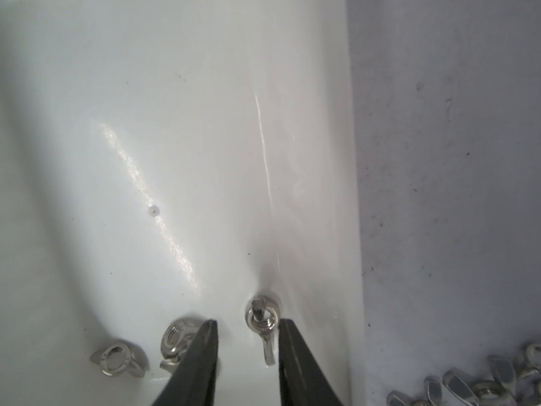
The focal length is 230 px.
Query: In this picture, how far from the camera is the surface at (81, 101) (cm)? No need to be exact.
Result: About 10 centimeters
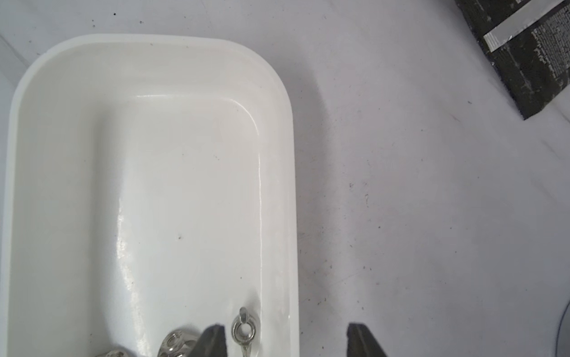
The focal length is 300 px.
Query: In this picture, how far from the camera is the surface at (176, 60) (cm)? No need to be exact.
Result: About 22 centimeters
